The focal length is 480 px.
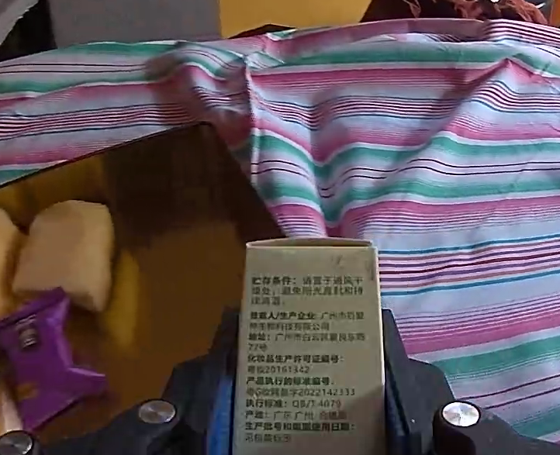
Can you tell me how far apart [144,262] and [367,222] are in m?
0.145

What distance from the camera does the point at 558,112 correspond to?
412mm

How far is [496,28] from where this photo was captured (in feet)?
1.491

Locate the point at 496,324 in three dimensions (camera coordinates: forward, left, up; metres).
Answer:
(0.257, -0.127, -0.059)

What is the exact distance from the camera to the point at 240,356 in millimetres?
95

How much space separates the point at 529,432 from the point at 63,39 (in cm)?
105.6

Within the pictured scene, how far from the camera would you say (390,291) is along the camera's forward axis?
27.2 centimetres

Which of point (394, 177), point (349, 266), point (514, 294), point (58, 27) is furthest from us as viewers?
point (58, 27)

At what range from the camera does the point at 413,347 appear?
24.6 cm

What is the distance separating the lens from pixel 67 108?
1.378 feet

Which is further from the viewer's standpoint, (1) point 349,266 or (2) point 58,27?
(2) point 58,27

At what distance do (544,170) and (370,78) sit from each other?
0.181 m

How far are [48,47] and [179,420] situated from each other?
1.061 metres

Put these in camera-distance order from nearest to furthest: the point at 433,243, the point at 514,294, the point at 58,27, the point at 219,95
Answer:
the point at 514,294
the point at 433,243
the point at 219,95
the point at 58,27

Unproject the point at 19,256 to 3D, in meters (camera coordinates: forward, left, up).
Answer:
(0.273, 0.167, -0.021)

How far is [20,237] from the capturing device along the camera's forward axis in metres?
0.280

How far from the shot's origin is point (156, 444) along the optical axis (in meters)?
0.073

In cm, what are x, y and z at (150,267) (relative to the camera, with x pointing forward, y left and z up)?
(29.4, 8.2, -2.6)

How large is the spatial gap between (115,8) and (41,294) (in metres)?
0.821

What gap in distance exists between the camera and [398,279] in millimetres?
280

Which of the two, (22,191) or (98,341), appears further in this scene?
(22,191)

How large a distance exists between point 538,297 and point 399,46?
0.884 ft

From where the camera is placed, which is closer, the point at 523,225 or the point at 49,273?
the point at 49,273
